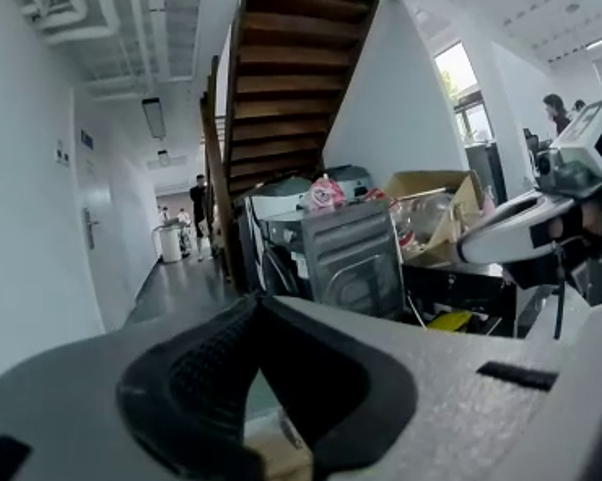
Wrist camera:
In this image, the depth of the spot at pixel (x=379, y=98) is roughly 6.7 ft.
From where the picture was taken, the spot at pixel (x=70, y=171) is about 4.1 ft away.
The spot at pixel (x=199, y=231) lies at roughly 16.0 ft from the camera.
As for the spot at pixel (x=51, y=132) and the spot at pixel (x=313, y=51), the farther away is the spot at pixel (x=313, y=51).
distance from the spot at pixel (x=313, y=51) to the spot at pixel (x=332, y=177) is roughly 3.9 ft
The Euclidean distance from the spot at pixel (x=456, y=18) to the spot at pixel (x=70, y=171) measures 11.9 ft.
